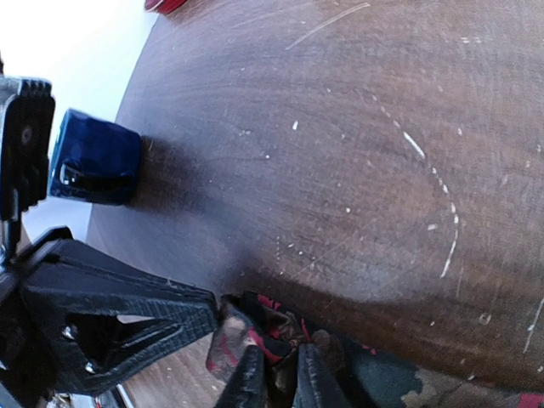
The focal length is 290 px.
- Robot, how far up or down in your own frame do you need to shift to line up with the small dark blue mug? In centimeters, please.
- Looks like 3.9 centimeters up.
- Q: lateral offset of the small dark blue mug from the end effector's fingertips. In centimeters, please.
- Roughly 16.1 centimeters to the left for the small dark blue mug.
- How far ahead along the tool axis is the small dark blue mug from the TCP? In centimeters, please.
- Approximately 15.7 centimeters.
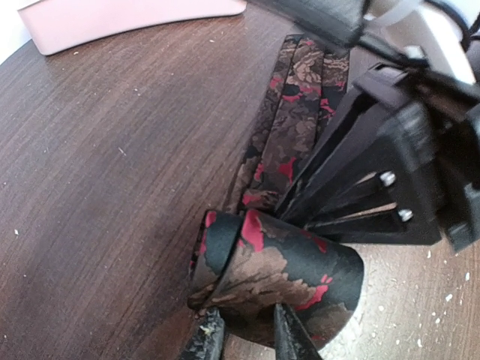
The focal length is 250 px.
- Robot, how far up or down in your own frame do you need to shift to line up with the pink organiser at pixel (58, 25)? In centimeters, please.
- Looks like 17.6 centimeters up.
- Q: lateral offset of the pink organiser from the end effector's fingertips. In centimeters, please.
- Roughly 22.7 centimeters to the left for the pink organiser.
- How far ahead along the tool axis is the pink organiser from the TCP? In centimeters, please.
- Approximately 19.3 centimeters.
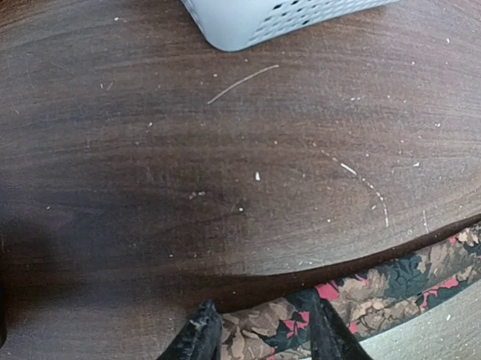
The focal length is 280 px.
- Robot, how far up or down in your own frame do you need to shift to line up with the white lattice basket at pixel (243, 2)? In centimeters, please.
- Looks like 10.5 centimeters up.
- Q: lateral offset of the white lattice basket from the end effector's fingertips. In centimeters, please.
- Roughly 1.0 centimeters to the left for the white lattice basket.
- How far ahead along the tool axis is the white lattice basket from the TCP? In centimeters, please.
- Approximately 6.0 centimeters.
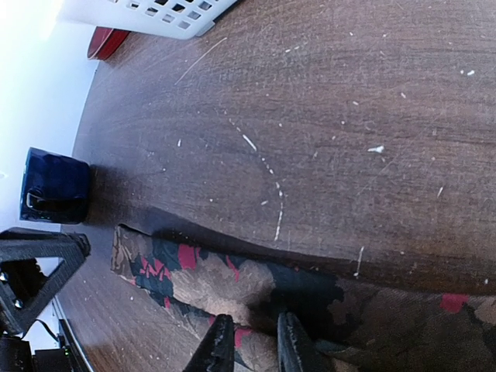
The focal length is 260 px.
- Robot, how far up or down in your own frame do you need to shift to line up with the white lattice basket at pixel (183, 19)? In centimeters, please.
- Looks like 12.9 centimeters up.
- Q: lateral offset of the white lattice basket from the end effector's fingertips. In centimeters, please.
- Roughly 4.7 centimeters to the left for the white lattice basket.
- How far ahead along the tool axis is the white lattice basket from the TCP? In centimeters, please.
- Approximately 11.5 centimeters.
